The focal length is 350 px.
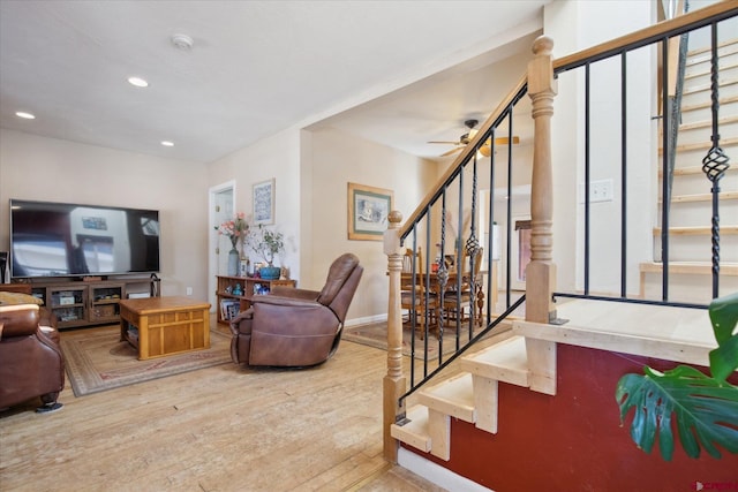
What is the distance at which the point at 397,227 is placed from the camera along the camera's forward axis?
1810 mm

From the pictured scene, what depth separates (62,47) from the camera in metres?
2.68

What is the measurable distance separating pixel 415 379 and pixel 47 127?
5295 mm

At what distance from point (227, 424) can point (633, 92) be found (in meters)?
3.13

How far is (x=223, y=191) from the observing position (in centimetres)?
600

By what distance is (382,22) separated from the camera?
243 centimetres

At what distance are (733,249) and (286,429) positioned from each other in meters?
2.66

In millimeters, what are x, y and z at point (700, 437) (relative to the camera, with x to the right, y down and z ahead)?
(650, 375, 687)

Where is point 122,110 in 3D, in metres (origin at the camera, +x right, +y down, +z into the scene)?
(-2.71, -1.50, 3.87)

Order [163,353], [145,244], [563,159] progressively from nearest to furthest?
[563,159], [163,353], [145,244]

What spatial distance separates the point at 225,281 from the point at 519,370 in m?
4.60

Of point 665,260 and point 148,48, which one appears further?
point 148,48

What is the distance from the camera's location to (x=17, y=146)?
4.52 meters

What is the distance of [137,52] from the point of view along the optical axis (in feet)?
9.01

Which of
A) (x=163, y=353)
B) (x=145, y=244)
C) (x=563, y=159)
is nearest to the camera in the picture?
(x=563, y=159)

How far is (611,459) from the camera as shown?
1.11m

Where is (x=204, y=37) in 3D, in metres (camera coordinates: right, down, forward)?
(-1.21, -1.53, 2.57)

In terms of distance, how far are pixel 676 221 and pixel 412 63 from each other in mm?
2235

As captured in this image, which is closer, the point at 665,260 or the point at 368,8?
the point at 665,260

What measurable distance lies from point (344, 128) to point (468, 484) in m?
4.21

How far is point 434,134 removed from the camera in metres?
4.89

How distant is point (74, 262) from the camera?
4.68 meters

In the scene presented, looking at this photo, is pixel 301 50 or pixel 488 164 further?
pixel 488 164
